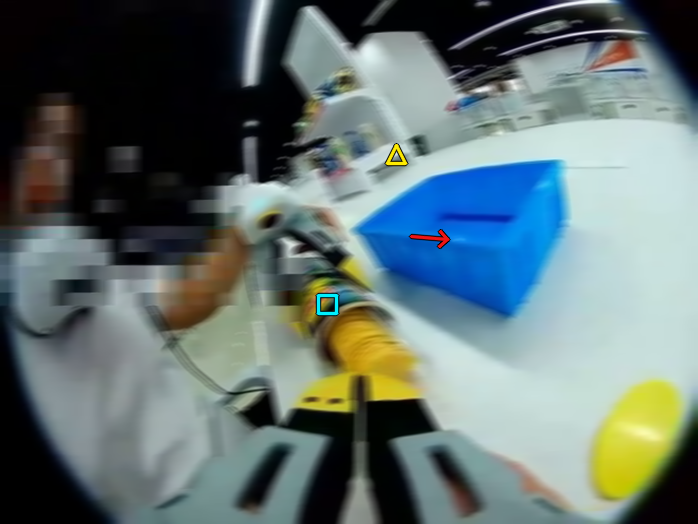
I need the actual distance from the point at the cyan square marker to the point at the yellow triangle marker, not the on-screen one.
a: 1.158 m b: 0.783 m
a

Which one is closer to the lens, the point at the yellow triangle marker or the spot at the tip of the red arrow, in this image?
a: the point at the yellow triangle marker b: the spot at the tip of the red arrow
b

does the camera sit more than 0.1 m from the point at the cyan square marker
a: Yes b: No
a

